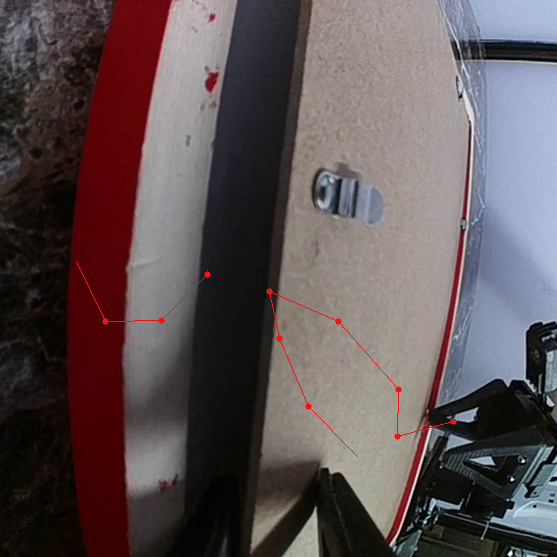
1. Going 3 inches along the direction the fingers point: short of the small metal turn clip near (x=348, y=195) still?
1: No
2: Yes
1
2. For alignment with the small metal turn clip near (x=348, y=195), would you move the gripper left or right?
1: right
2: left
1
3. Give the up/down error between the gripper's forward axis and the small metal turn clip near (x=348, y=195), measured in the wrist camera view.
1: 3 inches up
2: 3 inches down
1
